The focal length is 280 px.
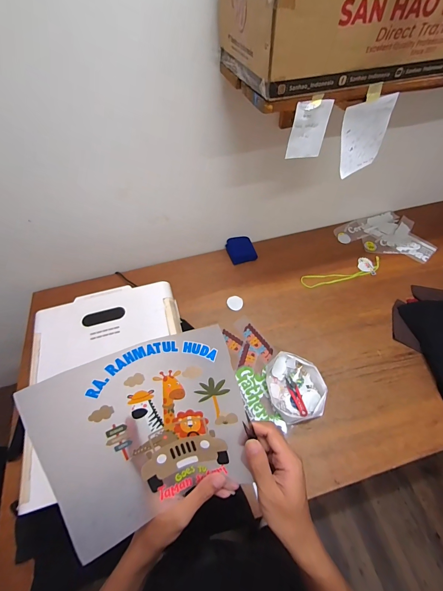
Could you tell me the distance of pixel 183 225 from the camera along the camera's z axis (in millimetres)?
1104

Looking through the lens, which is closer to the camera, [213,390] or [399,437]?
[213,390]

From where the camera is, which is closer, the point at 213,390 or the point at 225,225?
the point at 213,390

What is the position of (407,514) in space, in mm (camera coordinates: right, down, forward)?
(872, 1027, 1296)

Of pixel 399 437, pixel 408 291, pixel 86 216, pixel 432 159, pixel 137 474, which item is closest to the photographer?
pixel 137 474

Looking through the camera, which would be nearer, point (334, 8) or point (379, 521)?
point (334, 8)

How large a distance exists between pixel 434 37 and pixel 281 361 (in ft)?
2.635

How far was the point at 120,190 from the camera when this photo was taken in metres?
0.939

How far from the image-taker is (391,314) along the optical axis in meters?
0.999

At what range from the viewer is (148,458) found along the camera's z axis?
1.018 feet

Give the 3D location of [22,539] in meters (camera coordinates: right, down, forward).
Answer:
(-0.458, 0.563, 0.637)

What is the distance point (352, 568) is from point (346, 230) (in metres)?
1.477

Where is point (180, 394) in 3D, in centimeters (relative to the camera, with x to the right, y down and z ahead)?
(-4.5, 11.0, 30.6)

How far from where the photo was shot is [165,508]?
0.318 meters

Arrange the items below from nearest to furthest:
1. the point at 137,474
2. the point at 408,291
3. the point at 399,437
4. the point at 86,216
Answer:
the point at 137,474, the point at 399,437, the point at 86,216, the point at 408,291

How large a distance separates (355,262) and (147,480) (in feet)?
3.625

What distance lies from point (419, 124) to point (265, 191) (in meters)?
0.750

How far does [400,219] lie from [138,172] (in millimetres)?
1168

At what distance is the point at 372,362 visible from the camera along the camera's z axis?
90.0cm

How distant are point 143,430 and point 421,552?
5.496 ft

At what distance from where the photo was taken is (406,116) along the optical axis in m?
1.159

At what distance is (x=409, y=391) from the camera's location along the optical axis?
846 mm

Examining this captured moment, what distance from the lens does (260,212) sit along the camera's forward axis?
1146mm
